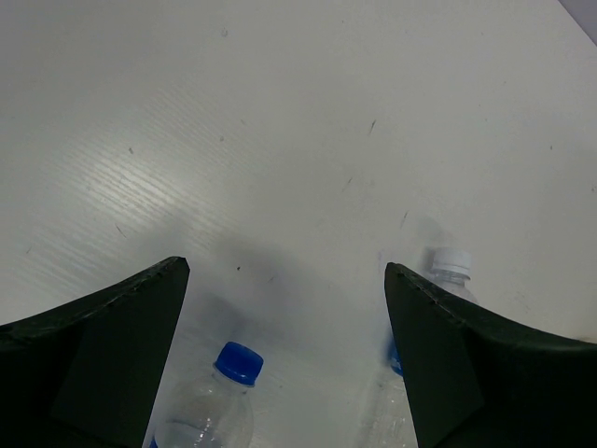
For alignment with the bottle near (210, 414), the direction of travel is left.
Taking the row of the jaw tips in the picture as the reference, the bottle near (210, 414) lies below it.
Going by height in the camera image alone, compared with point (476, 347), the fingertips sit higher.
